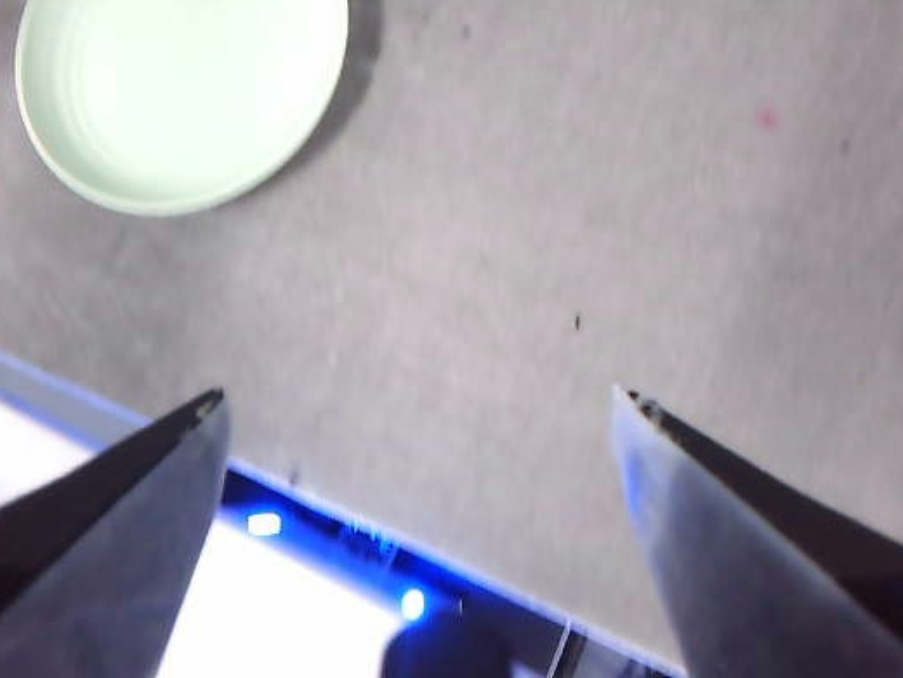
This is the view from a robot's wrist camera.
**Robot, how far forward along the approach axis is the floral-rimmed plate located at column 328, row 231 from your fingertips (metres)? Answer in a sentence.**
I don't see a floral-rimmed plate.

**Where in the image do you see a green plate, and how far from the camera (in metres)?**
column 181, row 37, 0.458 meters

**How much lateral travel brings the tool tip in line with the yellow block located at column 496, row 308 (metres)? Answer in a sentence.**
I don't see the yellow block anywhere in the frame.

